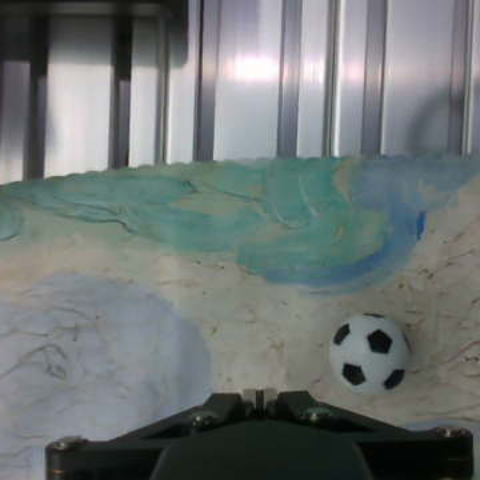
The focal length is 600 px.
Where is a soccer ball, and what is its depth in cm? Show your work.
Location: (368, 348)
Endpoints: (369, 314), (369, 395)
Size in pixels = 395 − 314 = 81 px
True size ≈ 3.4 cm
Distance from the camera = focal length × true size / size in pixels = 600 × 3.4 / 81 = 25.2 cm
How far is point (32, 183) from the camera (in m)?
0.28
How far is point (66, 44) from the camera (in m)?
0.28
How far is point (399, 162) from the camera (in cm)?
27.8
